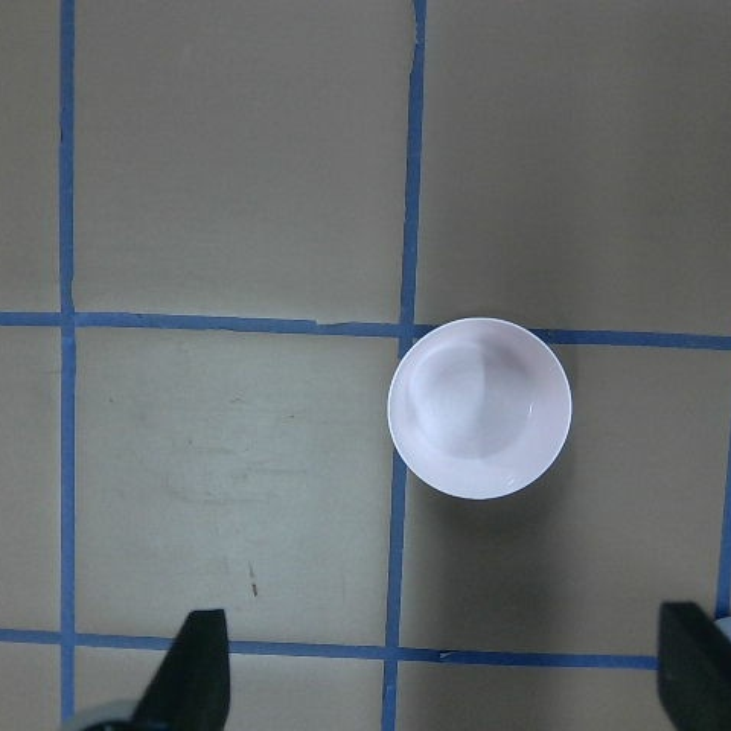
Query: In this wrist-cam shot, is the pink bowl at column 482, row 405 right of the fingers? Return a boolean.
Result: true
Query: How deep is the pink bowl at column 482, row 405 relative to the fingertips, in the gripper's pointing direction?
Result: about 34 centimetres
